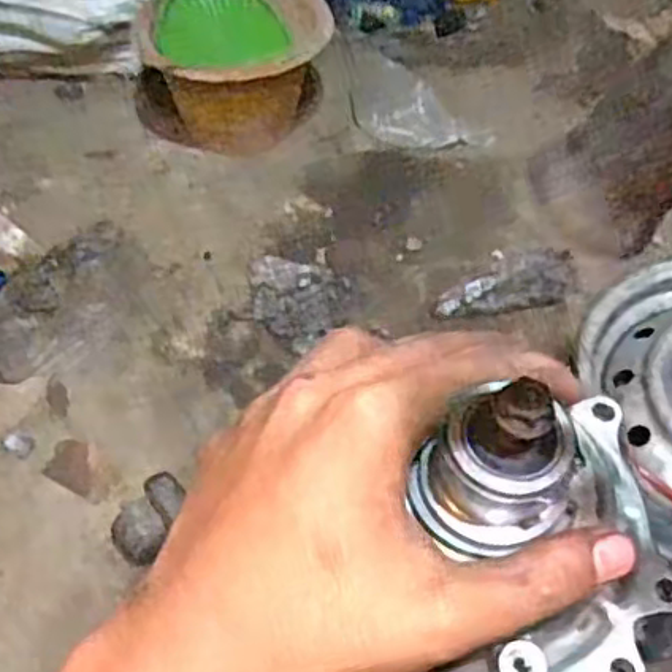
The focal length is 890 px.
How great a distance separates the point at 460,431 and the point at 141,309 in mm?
855

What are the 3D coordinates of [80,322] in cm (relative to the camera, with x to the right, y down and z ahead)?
(-30.0, -1.6, 103.4)

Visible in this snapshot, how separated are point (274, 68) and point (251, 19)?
0.300 feet

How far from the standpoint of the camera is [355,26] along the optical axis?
4.794 feet

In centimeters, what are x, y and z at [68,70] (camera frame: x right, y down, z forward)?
(-39.2, -38.9, 130.8)

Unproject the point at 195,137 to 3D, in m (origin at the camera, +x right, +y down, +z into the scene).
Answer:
(-0.191, -0.271, 1.215)

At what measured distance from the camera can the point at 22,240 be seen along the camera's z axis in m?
1.106

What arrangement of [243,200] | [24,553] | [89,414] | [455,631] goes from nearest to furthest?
[455,631] → [24,553] → [89,414] → [243,200]

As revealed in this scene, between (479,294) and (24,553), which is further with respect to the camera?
(479,294)

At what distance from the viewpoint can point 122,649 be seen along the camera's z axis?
23.8 centimetres

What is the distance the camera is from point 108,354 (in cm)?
100.8

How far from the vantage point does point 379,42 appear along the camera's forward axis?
1481 mm

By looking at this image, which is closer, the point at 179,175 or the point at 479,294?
the point at 479,294

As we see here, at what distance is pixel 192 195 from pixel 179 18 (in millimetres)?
222

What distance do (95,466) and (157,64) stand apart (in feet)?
1.713

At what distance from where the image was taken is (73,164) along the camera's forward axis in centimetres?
120.9

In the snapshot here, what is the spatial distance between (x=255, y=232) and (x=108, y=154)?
0.258 m

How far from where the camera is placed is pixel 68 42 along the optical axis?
1.259 metres

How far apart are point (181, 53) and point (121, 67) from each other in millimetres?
213

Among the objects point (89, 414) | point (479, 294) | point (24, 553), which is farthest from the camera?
point (479, 294)

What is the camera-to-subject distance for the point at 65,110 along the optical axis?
1.274m

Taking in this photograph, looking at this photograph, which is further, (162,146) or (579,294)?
(162,146)

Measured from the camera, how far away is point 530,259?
3.494 ft
